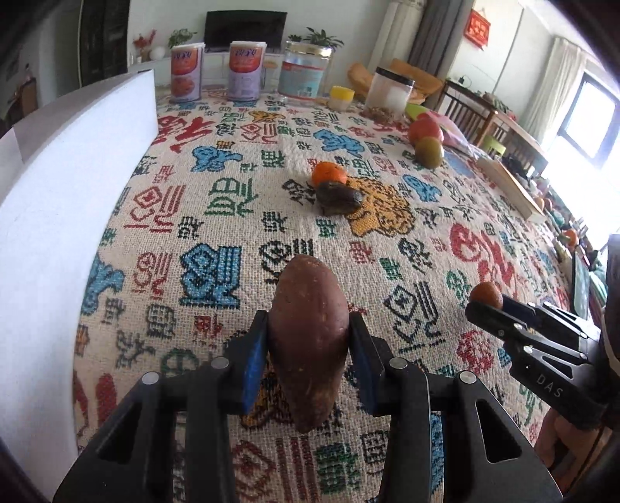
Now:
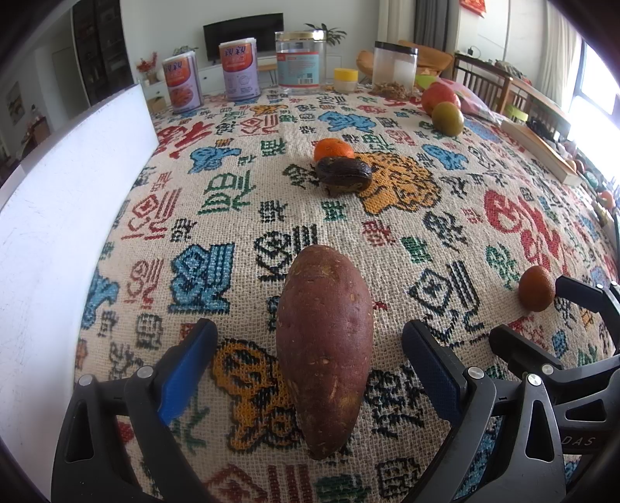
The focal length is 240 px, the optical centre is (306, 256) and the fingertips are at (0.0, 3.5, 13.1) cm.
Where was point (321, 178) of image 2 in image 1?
[321, 200]
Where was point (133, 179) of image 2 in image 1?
[134, 166]
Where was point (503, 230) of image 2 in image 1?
[463, 259]
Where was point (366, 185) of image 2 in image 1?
[355, 210]
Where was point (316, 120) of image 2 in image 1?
[311, 136]
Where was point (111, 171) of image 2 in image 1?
[117, 157]
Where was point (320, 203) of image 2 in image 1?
[315, 220]
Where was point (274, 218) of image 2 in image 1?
[275, 228]
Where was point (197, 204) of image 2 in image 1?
[202, 204]
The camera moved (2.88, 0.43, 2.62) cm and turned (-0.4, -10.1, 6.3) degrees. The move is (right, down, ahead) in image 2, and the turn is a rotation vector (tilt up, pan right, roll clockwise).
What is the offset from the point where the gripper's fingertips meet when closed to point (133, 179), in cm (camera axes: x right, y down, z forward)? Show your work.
Match in image 1: (134, 166)
Lens distortion: large, but it has little effect on this depth
With the camera's turn undone = (134, 166) rotated by (0.4, 10.1, -6.3) degrees = (183, 189)
Shift in x = 183 - 133 = 50 px
Pixels from centre = 183 - 306 = -123 px
Depth = (focal length * move right - pixels from centre * move ahead) / shift = (240 * 2.88 - (-123) * 2.62) / 50 = (691.2 - (-322.26)) / 50 = 1013.46 / 50 = 20.3 cm
Right of the camera ~ -19.1 cm
Down from the camera ~ -8.5 cm
From the fingertips = (right, down, depth) - fingertips = (-19.1, -8.5, 20.3) - (0.0, 3.5, 13.1) = (-19.1, -12.0, 7.2) cm
Is that point where the fingertips would close? no
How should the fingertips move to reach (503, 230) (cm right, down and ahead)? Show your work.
Match in image 1: (463, 259)
Lens distortion: too large to triangulate
Depth ~ 15.4 cm
Right of the camera ~ 16.9 cm
Down from the camera ~ -2.2 cm
From the fingertips = (right, down, depth) - fingertips = (16.9, -2.2, 15.4) - (0.0, 3.5, 13.1) = (16.9, -5.7, 2.3) cm
Is that point where the fingertips would close? no
